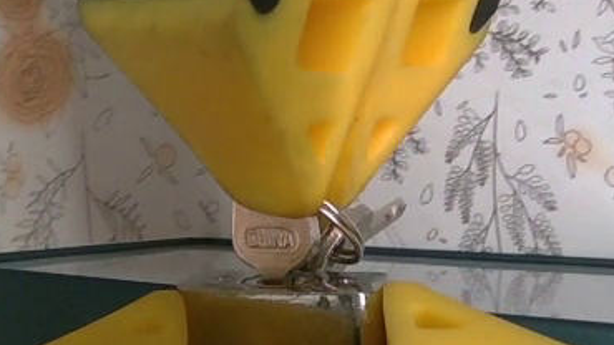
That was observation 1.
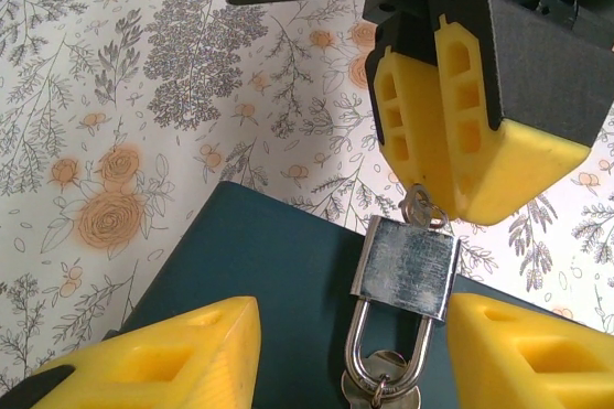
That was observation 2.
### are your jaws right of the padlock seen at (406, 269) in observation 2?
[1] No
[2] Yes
1

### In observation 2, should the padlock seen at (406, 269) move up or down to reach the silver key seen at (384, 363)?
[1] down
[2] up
1

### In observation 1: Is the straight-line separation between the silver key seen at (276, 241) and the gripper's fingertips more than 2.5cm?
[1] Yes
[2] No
2

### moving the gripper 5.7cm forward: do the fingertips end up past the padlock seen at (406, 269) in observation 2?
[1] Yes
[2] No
1

